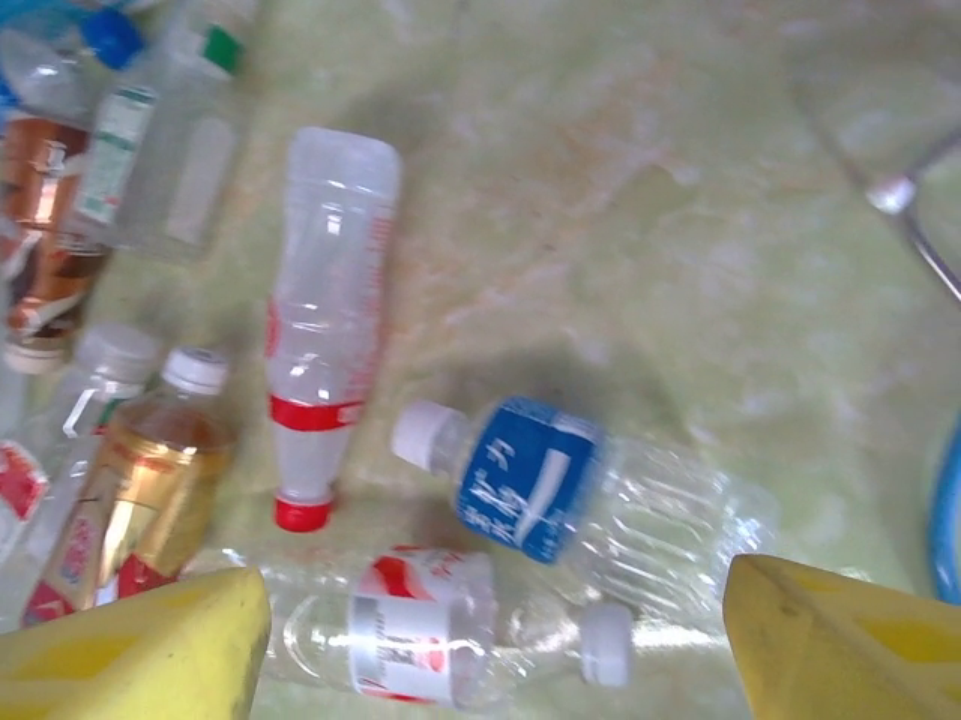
Is it left or right that the slim bottle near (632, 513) needs to move in order to be horizontally centred in the image? -> Left.
is the blue label narrow enough for a gripper opening of 2.1 centimeters? -> No.
